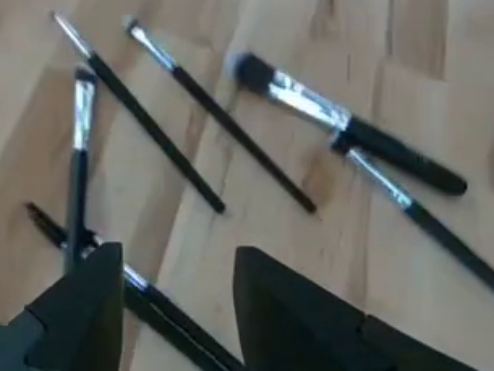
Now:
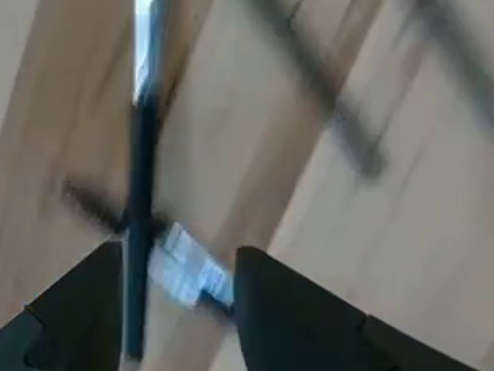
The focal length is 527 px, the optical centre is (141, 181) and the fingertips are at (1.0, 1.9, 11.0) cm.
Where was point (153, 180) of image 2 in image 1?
[85, 209]
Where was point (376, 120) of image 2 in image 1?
[216, 184]
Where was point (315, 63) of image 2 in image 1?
[174, 153]
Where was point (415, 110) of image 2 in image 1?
[237, 180]
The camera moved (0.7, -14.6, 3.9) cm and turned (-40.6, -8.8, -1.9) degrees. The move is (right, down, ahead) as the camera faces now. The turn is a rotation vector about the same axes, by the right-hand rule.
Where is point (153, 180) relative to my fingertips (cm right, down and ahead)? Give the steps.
In image 1: (85, 209)
Lens distortion: small
Without the rotation = (85, 209) rotated by (40.6, 8.8, 1.9) degrees = (173, -225)
Parallax in y = -225 − 180 = -405 px
Pixels from centre = -225 − 181 = -406 px
Depth = (focal length × move down − pixels from centre × move ahead) / parallax = (527 × (-14.6) − (-406) × 3.9) / (-405) = (-7694.2 − (-1583.4)) / (-405) = -6110.8 / (-405) = 15.1 cm
Right of the camera = (x − centre x) × depth / focal length = (153 − 141) × 15.1 / 527 = 0.3 cm
Down from the camera = (y − centre y) × depth / focal length = (180 − 181) × 15.1 / 527 = 0.0 cm
Offset = (right, down, depth) − fingertips = (0.3, 0.0, 15.1) − (1.0, 1.9, 11.0) = (-0.7, -1.9, 4.1) cm
Would closing now pinch that exact spot? no
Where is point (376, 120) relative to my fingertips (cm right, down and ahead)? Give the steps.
In image 1: (216, 184)
Lens distortion: small
Without the rotation = (216, 184) rotated by (40.6, 8.8, 1.9) degrees = (351, -271)
Parallax in y = -271 − 120 = -391 px
Pixels from centre = -271 − 181 = -452 px
Depth = (focal length × move down − pixels from centre × move ahead) / parallax = (527 × (-14.6) − (-452) × 3.9) / (-391) = (-7694.2 − (-1762.8)) / (-391) = -5931.4 / (-391) = 15.2 cm
Right of the camera = (x − centre x) × depth / focal length = (376 − 141) × 15.2 / 527 = 6.8 cm
Down from the camera = (y − centre y) × depth / focal length = (120 − 181) × 15.2 / 527 = -1.8 cm
Offset = (right, down, depth) − fingertips = (6.8, -1.8, 15.2) − (1.0, 1.9, 11.0) = (5.8, -3.7, 4.2) cm
Would closing now pinch that exact spot? no
